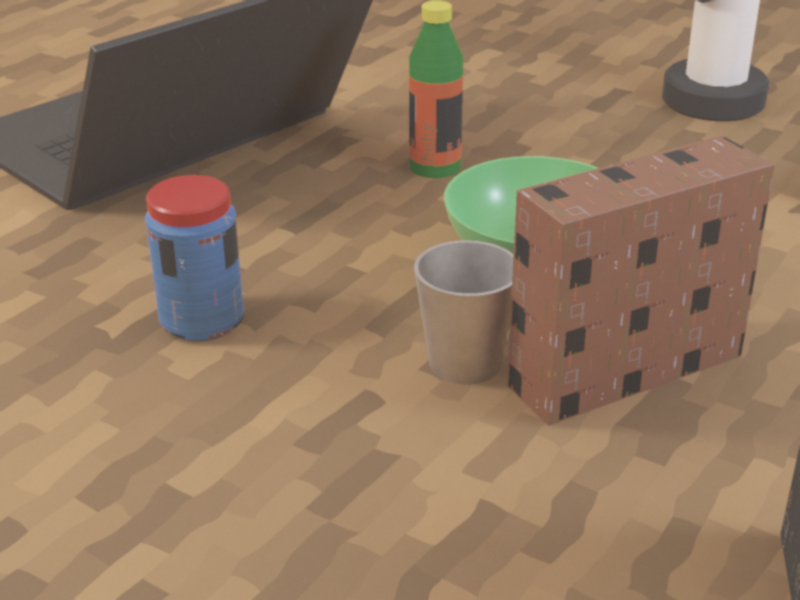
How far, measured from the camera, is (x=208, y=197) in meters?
1.005

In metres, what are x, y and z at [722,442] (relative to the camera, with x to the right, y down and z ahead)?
(0.247, 0.109, 0.935)

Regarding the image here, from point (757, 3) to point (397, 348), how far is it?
65.9 centimetres

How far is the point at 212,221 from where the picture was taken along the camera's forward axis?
998 millimetres

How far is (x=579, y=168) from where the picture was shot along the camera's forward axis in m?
1.200

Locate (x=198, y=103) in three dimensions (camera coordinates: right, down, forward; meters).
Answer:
(-0.208, -0.202, 1.260)

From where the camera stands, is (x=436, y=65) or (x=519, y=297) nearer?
(x=519, y=297)

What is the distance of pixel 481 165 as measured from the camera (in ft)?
3.925

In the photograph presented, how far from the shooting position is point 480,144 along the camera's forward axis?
54.50 inches

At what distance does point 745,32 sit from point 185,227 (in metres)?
0.744

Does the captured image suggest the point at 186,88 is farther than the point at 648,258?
Yes

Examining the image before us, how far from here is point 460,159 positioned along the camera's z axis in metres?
1.323

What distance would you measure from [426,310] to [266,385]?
14.7 cm

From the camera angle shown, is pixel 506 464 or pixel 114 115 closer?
pixel 506 464

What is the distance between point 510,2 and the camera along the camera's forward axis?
179.1 cm

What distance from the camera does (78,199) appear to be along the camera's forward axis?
1253 millimetres

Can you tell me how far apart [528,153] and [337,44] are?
9.60 inches
